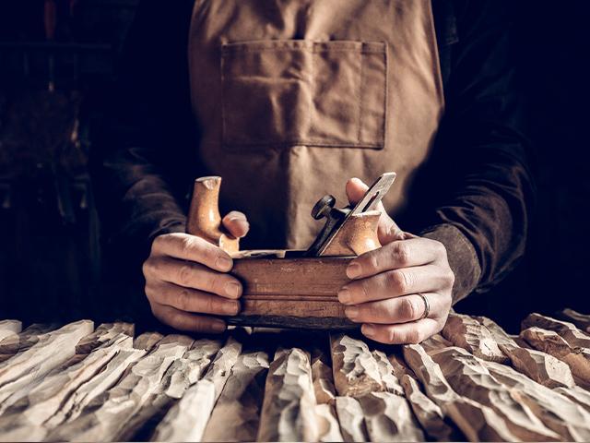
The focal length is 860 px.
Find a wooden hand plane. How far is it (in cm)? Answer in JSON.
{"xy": [293, 269], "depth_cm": 66.3}
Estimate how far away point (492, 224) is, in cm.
81.1
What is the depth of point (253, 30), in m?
0.886
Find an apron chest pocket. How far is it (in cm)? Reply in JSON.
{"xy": [304, 93], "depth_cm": 86.2}
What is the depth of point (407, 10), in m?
0.867
